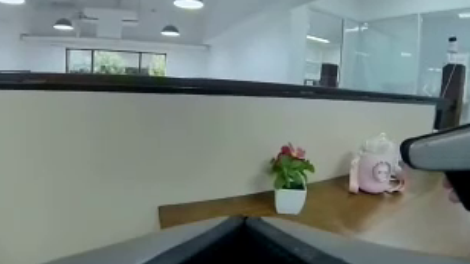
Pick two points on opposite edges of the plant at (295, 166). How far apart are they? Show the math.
Actual size: about 9.4 cm
Edges: (270, 166), (312, 166)
Size in the image = 312 - 270 = 42 px
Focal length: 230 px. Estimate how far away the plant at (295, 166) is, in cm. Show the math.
Distance = focal length * actual size / size in the image = 230 * 9.4 / 42 = 51.5 cm
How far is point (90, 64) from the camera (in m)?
4.837
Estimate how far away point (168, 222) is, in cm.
42.5
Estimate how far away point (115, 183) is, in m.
0.437
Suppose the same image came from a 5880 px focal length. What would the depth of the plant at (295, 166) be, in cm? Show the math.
Distance = focal length * actual size / size in the image = 5880 * 9.4 / 42 = 1316.0 cm
